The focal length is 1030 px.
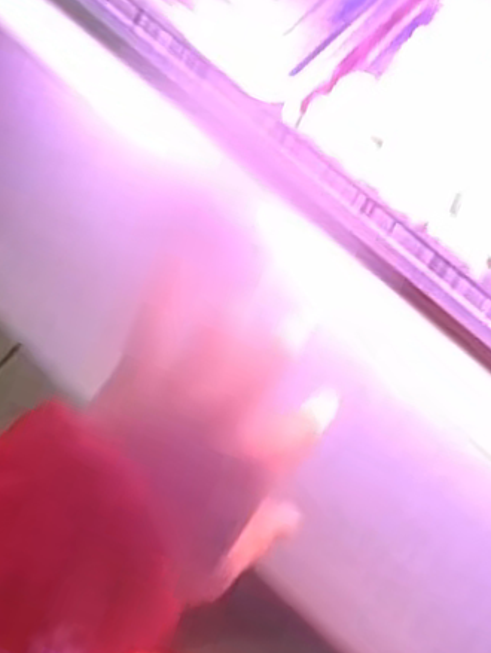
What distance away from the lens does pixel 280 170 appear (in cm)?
68.2

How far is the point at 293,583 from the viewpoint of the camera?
64.0cm

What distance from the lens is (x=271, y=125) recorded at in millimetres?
675

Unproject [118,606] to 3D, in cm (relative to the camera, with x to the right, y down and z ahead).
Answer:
(-4.9, 10.5, 41.6)

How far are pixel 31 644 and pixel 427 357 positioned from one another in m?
0.330

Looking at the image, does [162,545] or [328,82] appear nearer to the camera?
[162,545]

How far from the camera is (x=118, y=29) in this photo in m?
0.684

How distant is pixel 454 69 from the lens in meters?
0.955

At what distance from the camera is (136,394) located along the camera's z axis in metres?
0.457

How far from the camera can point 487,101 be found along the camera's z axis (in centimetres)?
94.7

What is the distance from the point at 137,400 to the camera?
17.90 inches

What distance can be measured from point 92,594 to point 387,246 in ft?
1.076

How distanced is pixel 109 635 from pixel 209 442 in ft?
0.283

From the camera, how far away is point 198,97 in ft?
2.253

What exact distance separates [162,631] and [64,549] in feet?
0.184

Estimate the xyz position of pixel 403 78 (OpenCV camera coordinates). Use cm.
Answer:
(14.9, -23.2, 94.6)

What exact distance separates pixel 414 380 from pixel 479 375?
0.131 feet

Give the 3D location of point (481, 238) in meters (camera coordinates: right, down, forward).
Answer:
(0.203, -0.076, 0.886)

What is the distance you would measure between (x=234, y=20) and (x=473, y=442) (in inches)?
20.74
